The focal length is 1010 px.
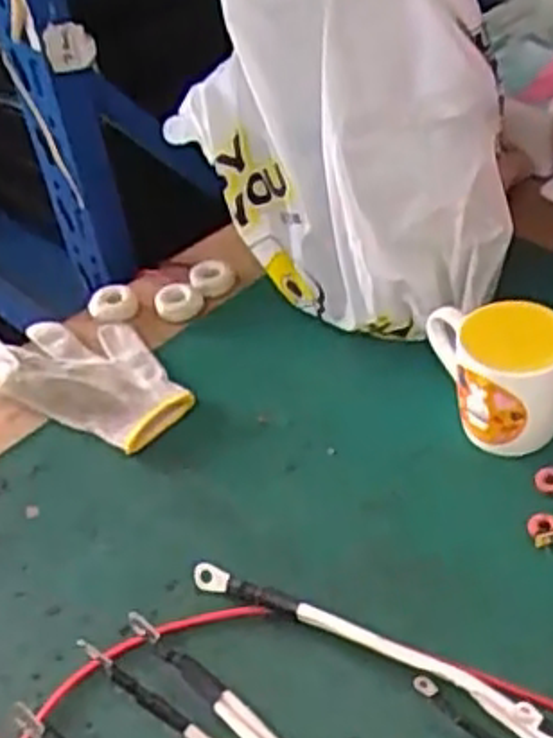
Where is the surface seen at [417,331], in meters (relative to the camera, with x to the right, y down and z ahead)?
(0.123, -0.032, 0.876)

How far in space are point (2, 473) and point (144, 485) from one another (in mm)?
121

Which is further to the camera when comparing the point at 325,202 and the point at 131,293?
the point at 131,293

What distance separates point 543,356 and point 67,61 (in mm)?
483

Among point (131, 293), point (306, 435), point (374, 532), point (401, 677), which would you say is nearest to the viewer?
point (401, 677)

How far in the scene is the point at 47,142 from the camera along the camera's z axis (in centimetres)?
96.8

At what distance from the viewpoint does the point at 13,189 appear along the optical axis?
57.09 inches

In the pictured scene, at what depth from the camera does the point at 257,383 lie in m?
0.863

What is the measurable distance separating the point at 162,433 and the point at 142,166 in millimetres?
364

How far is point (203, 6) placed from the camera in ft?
3.516

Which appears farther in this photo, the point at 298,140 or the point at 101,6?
the point at 101,6

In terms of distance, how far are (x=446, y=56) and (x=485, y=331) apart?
20.5 centimetres

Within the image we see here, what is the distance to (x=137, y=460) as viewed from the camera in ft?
2.670

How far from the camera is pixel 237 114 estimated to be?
0.822 metres

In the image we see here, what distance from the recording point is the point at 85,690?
664 millimetres

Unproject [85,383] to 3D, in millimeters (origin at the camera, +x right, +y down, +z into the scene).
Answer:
(-163, 13, 882)

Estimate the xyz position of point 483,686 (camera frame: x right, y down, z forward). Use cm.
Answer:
(12.8, 19.7, 60.7)

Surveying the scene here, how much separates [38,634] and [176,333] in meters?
0.317

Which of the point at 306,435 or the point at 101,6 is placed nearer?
the point at 306,435

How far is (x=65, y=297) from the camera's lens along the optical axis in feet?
4.428

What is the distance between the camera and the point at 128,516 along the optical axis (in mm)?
752

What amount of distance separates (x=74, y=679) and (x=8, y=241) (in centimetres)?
81.7

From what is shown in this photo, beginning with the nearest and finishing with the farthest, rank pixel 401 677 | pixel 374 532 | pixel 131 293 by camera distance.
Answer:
pixel 401 677 → pixel 374 532 → pixel 131 293
